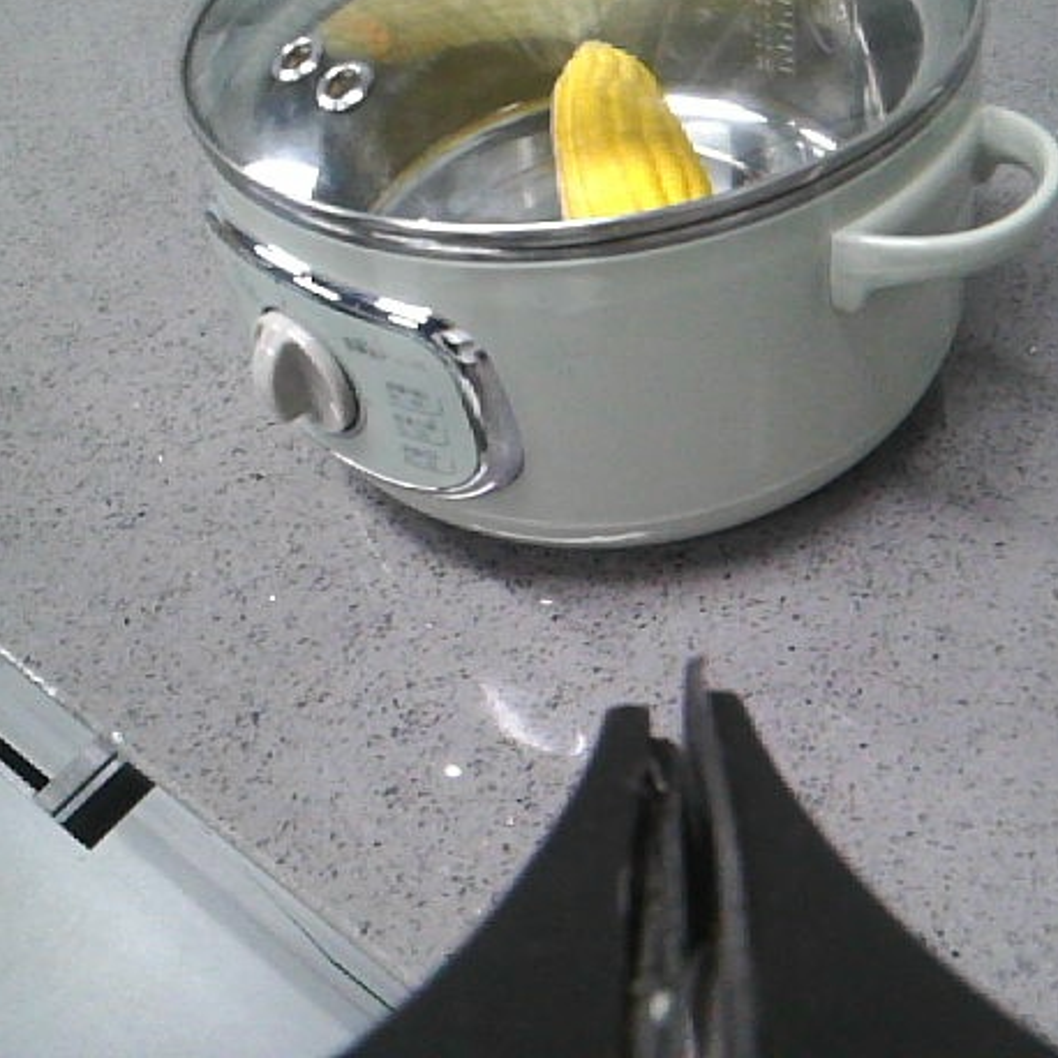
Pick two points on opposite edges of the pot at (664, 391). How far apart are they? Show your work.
Physical size ~ 21.5 cm
Edge pixels: (222, 248), (1019, 248)
Size in pixels = 1019 - 222 = 797 px
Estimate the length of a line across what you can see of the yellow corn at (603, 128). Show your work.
Physical size ~ 4.3 cm
Edge pixels: (553, 139), (676, 114)
Size in pixels = sqrt((676 - 553)**2 + (139 - 114)**2) = 126 px
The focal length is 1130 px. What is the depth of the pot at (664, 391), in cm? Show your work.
Depth = focal length * physical size / size in pixels = 1130 * 21.5 / 797 = 30.5 cm
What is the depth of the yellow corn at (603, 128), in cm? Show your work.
Depth = focal length * physical size / size in pixels = 1130 * 4.3 / 126 = 38.6 cm
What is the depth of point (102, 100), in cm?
61.2
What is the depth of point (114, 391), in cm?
45.8
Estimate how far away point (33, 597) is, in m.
0.391
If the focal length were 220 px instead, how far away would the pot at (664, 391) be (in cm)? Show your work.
Depth = focal length * physical size / size in pixels = 220 * 21.5 / 797 = 5.9 cm
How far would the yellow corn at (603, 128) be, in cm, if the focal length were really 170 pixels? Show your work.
Depth = focal length * physical size / size in pixels = 170 * 4.3 / 126 = 5.8 cm
